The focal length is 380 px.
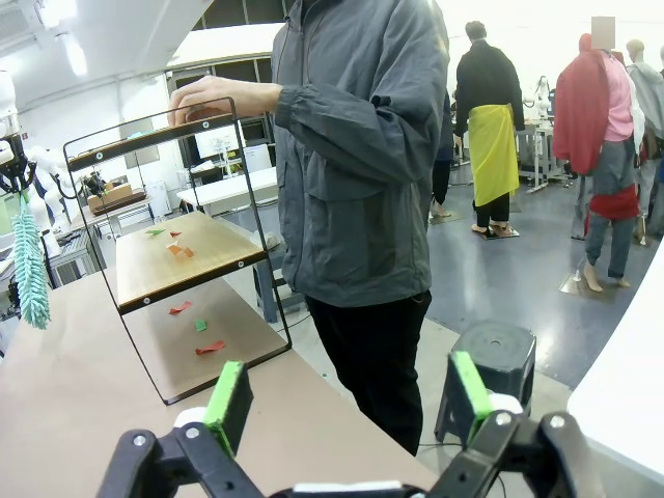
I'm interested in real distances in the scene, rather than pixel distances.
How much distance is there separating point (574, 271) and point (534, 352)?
141.5 cm

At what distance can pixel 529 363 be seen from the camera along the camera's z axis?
1080mm

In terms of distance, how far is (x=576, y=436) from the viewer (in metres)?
0.078

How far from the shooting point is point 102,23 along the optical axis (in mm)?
2734

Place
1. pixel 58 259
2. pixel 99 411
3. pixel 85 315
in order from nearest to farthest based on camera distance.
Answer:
pixel 99 411 < pixel 85 315 < pixel 58 259

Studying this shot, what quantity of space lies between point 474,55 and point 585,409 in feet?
9.359

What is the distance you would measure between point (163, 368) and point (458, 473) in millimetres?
572

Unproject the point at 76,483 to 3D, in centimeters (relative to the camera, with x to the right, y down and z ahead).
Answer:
(-31.9, 28.2, 32.1)

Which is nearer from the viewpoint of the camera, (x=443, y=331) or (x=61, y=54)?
(x=443, y=331)

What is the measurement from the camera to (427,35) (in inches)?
19.03

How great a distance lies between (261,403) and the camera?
1.471ft

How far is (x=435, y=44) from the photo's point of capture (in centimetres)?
48.7

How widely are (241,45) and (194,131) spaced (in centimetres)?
631.2

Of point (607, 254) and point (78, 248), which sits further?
point (607, 254)

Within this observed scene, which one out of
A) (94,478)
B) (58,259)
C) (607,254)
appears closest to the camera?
(94,478)

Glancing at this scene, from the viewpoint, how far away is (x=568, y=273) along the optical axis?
2.157m

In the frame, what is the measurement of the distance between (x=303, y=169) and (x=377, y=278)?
0.792 ft

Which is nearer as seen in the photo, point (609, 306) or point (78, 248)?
point (609, 306)

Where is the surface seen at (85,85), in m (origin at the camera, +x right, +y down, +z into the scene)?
(-3.964, -2.756, 4.611)

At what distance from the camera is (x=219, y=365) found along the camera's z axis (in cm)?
53.4

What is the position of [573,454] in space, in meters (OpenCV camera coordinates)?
(0.062, 0.051, 0.072)

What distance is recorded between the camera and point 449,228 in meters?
3.289

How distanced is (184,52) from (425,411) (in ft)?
19.935
